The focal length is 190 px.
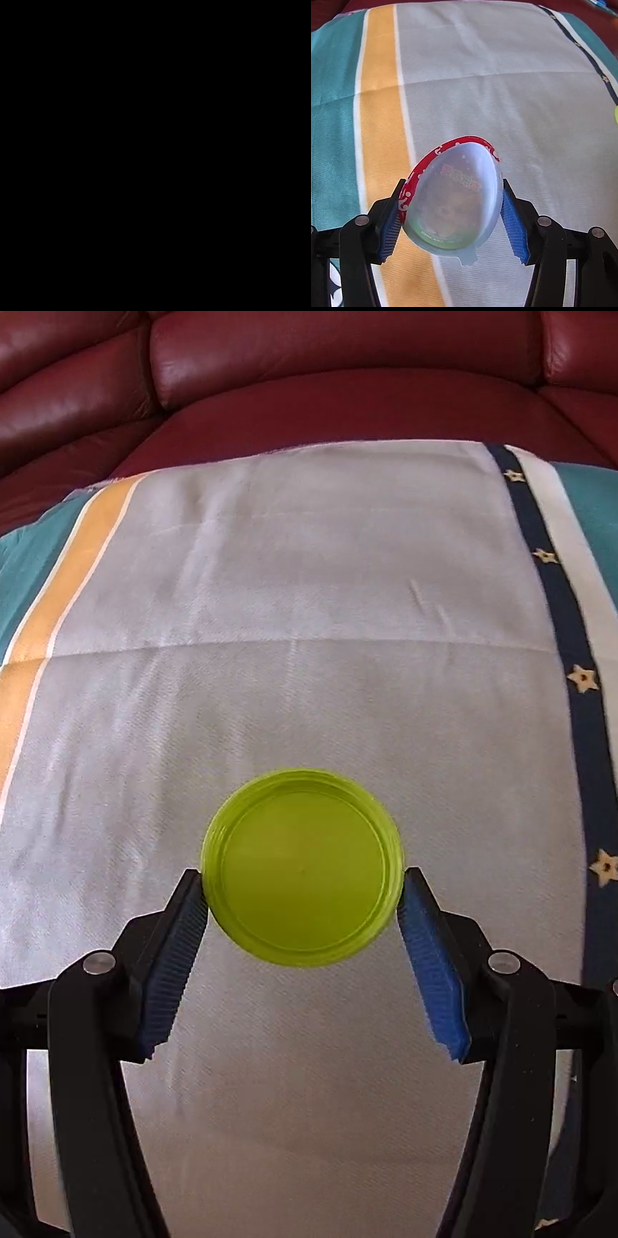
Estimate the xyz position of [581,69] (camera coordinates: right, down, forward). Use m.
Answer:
(0.192, -0.129, 0.249)

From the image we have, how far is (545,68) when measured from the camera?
0.769 feet

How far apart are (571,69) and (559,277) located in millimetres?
290

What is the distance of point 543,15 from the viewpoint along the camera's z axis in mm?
304

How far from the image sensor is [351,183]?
153mm

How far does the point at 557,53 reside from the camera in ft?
0.832

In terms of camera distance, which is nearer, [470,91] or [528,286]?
[528,286]

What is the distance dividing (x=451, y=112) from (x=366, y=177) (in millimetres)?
104

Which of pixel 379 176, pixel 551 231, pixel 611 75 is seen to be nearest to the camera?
pixel 551 231

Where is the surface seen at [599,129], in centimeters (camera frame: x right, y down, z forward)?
(18.1, -2.7, 21.0)

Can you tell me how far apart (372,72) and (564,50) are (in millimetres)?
297

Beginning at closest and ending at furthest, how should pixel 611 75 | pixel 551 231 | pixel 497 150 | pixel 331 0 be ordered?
1. pixel 551 231
2. pixel 497 150
3. pixel 611 75
4. pixel 331 0

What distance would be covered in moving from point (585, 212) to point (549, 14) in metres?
0.392

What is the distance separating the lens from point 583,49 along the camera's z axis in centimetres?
27.6

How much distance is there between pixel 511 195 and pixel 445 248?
4.4 centimetres

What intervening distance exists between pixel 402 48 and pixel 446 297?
282 mm

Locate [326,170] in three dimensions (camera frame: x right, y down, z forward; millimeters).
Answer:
(-132, 20, 152)

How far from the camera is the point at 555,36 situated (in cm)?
27.8

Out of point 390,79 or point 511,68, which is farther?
point 511,68

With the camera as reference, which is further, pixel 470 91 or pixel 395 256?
pixel 470 91

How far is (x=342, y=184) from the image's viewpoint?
0.151 m

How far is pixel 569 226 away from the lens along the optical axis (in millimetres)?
162

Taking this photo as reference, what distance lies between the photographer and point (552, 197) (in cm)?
17.2
